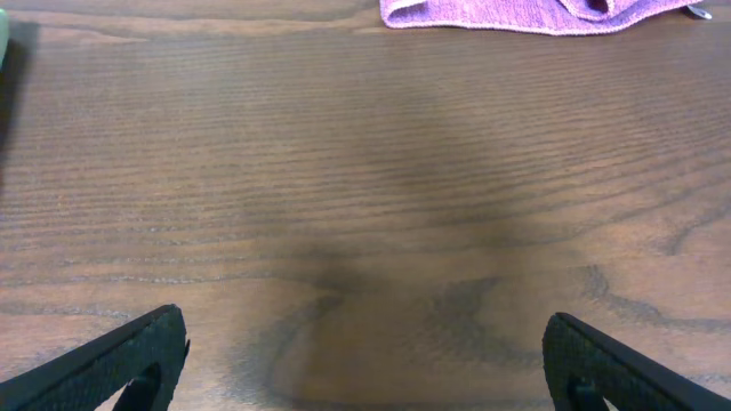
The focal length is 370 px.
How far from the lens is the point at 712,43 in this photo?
0.28m

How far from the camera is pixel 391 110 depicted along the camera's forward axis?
22.9cm

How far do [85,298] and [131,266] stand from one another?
0.02 m

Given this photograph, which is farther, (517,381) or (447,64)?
(447,64)

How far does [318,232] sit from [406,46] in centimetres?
15.0

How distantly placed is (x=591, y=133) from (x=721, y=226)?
0.280 ft

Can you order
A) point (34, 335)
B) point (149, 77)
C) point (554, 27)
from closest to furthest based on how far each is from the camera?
point (34, 335) < point (149, 77) < point (554, 27)

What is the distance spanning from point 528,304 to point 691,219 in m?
0.12

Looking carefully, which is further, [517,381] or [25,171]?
[25,171]

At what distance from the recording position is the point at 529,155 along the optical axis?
220 mm

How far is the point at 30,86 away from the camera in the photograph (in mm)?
219

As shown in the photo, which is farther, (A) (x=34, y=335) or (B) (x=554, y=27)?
(B) (x=554, y=27)

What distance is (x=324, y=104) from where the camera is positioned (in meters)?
0.23

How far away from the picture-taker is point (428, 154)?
0.709ft

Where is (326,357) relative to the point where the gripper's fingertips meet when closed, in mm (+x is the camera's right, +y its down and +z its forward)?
(-16, 33, 68)

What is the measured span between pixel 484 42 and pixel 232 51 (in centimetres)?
17.4

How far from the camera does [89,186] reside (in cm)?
19.3

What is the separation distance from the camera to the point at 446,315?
0.574 feet

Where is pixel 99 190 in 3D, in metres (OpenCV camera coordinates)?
(-0.137, -0.007, 0.192)

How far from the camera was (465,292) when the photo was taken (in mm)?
180

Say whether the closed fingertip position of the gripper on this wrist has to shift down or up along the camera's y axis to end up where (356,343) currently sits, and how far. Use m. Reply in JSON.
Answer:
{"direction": "down", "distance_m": 0.028}

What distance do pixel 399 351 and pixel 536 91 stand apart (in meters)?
0.19

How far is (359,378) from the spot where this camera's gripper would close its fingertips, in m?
0.08

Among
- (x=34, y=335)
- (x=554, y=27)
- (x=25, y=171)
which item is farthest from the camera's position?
(x=554, y=27)

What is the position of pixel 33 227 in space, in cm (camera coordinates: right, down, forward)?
(-16.2, 1.2, 18.1)

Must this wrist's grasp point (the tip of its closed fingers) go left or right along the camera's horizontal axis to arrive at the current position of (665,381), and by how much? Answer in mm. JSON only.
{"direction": "right", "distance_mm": 51}

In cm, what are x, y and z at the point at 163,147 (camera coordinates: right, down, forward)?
(-11.1, -3.1, 20.6)
